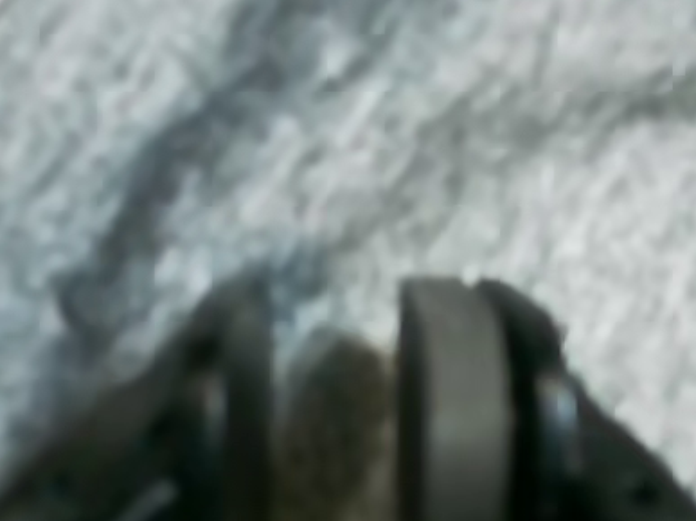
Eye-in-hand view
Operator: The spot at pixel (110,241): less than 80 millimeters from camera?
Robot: no
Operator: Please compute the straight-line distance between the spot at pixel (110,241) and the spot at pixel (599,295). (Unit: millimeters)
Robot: 67 millimeters
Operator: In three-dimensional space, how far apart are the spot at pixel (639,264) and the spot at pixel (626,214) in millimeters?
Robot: 8 millimeters
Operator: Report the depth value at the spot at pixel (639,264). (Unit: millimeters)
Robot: 142 millimeters
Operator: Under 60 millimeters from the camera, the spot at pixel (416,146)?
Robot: no
